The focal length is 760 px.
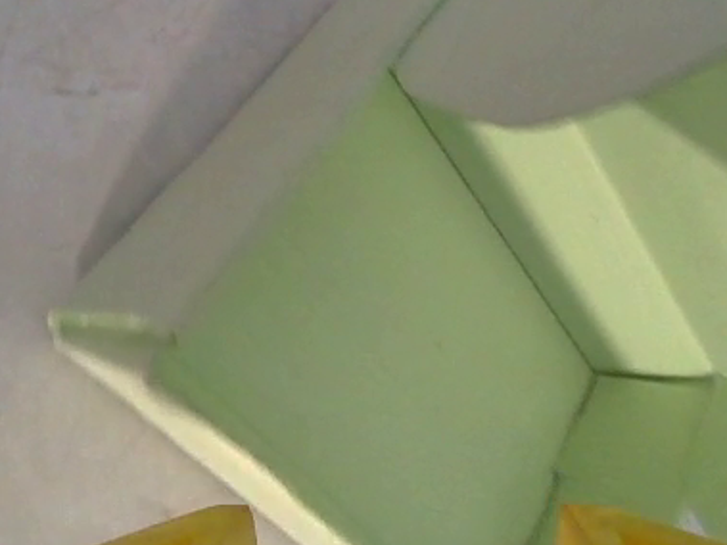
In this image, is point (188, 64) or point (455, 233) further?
point (455, 233)

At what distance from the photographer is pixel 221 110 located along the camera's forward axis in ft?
0.510

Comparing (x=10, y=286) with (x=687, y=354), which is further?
(x=687, y=354)

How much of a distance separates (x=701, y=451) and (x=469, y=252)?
0.082 m

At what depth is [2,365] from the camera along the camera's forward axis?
5.00 inches

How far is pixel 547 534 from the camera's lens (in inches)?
8.31

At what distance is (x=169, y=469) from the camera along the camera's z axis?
146 millimetres

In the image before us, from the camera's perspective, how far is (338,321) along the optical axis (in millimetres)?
169

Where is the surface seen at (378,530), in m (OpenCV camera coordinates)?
(0.004, 0.060, 0.176)

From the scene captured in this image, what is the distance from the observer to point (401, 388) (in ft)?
0.592

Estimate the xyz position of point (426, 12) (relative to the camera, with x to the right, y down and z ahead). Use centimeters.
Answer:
(1.2, -4.7, 13.6)

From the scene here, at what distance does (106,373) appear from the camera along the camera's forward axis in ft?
0.430

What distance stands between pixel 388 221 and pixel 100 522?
89 millimetres

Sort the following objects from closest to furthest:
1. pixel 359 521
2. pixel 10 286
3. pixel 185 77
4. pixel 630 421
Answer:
pixel 10 286, pixel 185 77, pixel 359 521, pixel 630 421

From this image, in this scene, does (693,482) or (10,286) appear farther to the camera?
(693,482)

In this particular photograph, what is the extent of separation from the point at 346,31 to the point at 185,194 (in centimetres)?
4.7

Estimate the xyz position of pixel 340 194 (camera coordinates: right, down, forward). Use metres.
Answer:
(-0.005, -0.018, 0.171)

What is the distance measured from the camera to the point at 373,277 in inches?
6.90

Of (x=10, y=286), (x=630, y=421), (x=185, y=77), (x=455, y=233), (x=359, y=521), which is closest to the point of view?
(x=10, y=286)

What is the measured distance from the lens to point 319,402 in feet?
0.541

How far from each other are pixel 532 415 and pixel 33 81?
6.03 inches

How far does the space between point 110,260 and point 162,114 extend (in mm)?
32

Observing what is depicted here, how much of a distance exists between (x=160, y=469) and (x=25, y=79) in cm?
7.4
